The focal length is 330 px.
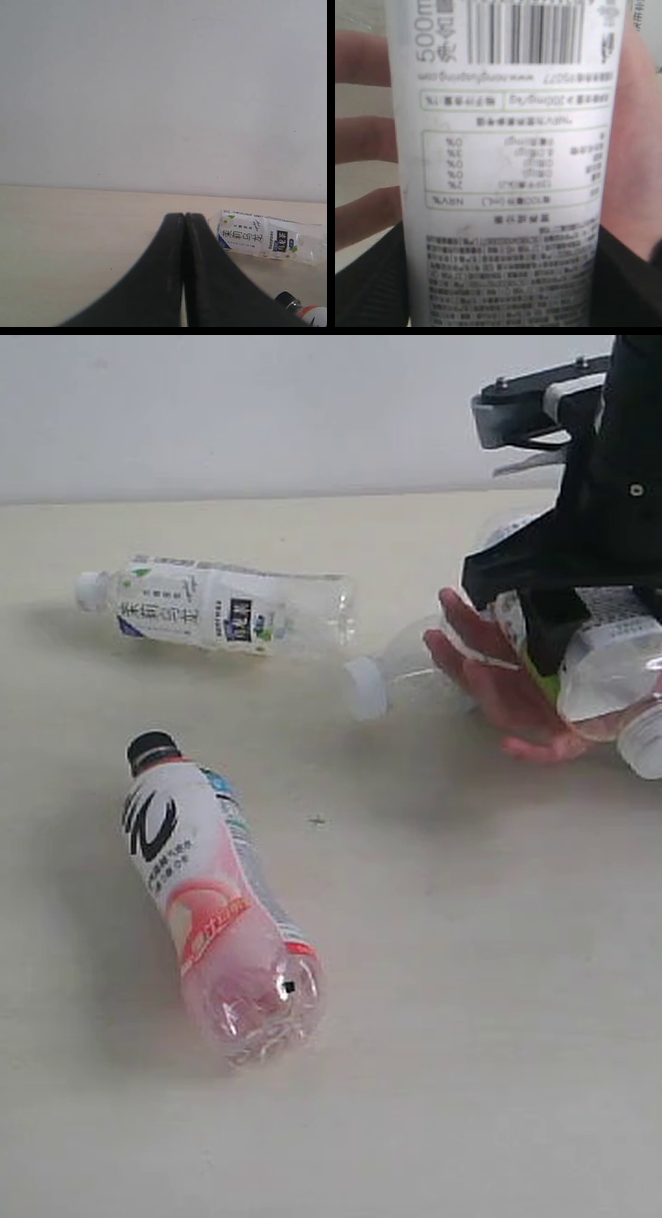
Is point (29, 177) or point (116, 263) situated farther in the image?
point (29, 177)

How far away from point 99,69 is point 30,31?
12.9 cm

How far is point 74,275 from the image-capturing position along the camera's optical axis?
0.46 metres

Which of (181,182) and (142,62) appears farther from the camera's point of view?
(181,182)

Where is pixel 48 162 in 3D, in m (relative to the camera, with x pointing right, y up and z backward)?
(-0.230, 0.003, -0.691)

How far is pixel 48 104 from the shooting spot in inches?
25.55

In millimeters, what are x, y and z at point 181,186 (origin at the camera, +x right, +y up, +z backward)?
(40, -50, -732)

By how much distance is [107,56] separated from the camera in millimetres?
623

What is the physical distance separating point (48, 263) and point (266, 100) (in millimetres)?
492

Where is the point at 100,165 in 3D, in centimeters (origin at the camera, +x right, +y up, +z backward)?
(-12.9, -0.3, -70.0)

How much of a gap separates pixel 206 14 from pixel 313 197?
18.61 inches

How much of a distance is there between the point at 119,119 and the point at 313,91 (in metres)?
0.40

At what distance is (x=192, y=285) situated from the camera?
0.08m

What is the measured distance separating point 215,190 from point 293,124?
22.0 cm

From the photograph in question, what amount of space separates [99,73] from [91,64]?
0.02 metres

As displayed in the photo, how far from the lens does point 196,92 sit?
2.158 ft

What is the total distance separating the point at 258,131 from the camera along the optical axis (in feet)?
2.28

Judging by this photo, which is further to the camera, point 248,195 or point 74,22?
point 248,195

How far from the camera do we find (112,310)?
64 mm

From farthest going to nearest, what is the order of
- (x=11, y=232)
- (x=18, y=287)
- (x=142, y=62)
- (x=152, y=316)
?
(x=142, y=62), (x=11, y=232), (x=18, y=287), (x=152, y=316)

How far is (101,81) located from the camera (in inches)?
25.15

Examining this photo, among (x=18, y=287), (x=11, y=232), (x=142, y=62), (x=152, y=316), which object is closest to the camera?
(x=152, y=316)

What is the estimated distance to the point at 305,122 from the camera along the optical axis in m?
0.69
